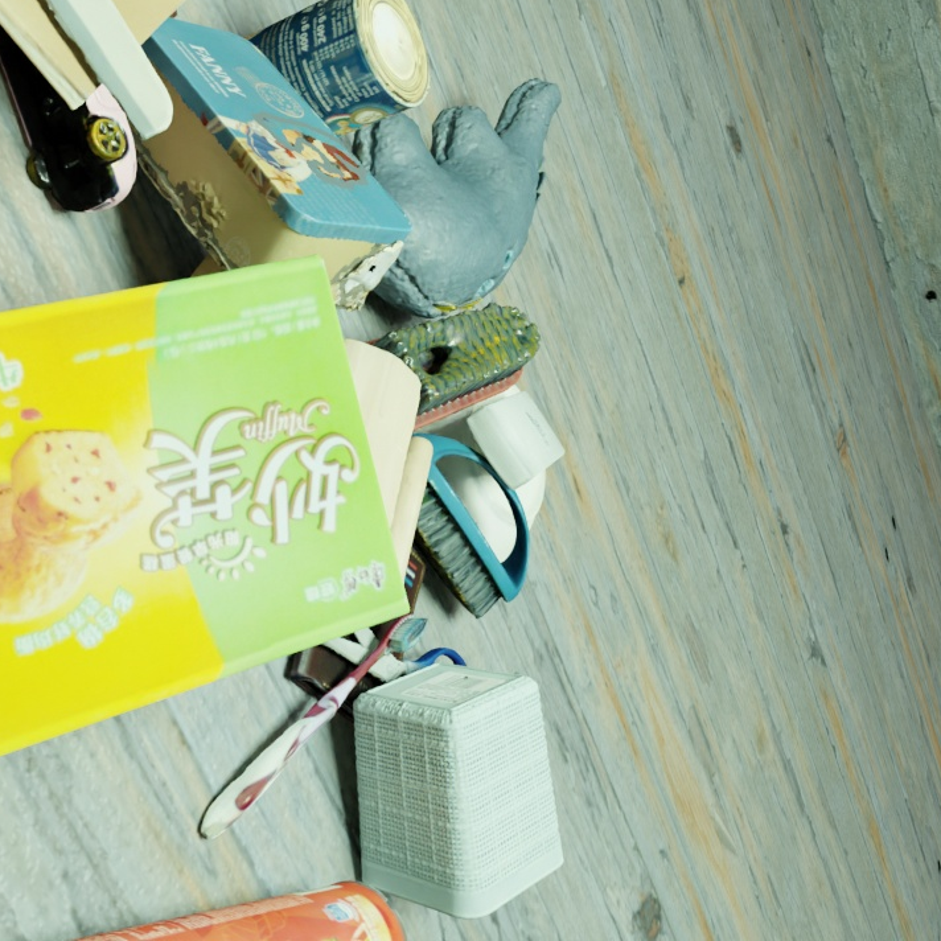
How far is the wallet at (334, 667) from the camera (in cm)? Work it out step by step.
Opposite edges: (284, 677), (427, 559)
True size across the view: about 11.1 cm
Size in the image = sqrt((427 - 284)^2 + (677 - 559)^2) = 185 px
Focal length: about 1210 px
Distance = focal length * true size / size in the image = 1210 * 11.1 / 185 = 72.6 cm
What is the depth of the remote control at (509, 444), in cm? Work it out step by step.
Opposite edges: (490, 400), (538, 475)
True size across the view: about 6.0 cm
Size in the image = sqrt((538 - 490)^2 + (475 - 400)^2) = 89 px
Distance = focal length * true size / size in the image = 1210 * 6.0 / 89 = 81.6 cm
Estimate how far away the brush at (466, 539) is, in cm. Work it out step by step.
Opposite edges: (424, 435), (522, 589)
True size across the view: about 11.8 cm
Size in the image = sqrt((522 - 424)^2 + (589 - 435)^2) = 183 px
Distance = focal length * true size / size in the image = 1210 * 11.8 / 183 = 78.0 cm
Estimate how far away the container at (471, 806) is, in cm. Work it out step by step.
Opposite edges: (459, 665), (459, 916)
True size across the view: about 14.2 cm
Size in the image = 916 - 665 = 251 px
Distance = focal length * true size / size in the image = 1210 * 14.2 / 251 = 68.5 cm
